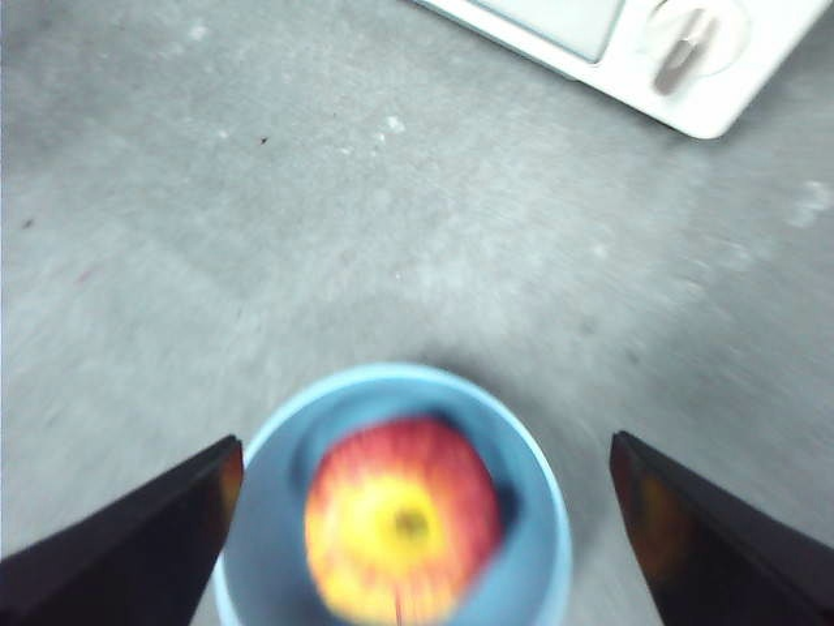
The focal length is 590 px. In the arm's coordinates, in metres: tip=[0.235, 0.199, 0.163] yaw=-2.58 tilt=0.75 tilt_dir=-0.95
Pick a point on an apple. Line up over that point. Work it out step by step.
Apple: at (400, 527)
Spot straight below the gripper: (440, 486)
Error right in the picture ≈ -0.014 m
Error up in the picture ≈ -0.013 m
Picture right, in the arm's axes = (cos(yaw), sin(yaw)) = (cos(-2.58), sin(-2.58)) = (-0.846, -0.533)
Picture up, in the arm's axes = (-sin(yaw), cos(yaw)) = (0.533, -0.846)
Move = error right × picture right + error up × picture up = -0.014 × (-0.846, -0.533) + (-0.013) × (0.533, -0.846) = (0.005, 0.018) m
Target = tip + move = (0.235, 0.199) + (0.005, 0.018) = (0.240, 0.217) m
Length of the move = √(0.005² + 0.018²) = 0.019 m
Lined up already (within 0.02 m)? 0.019 < 0.02, so yes
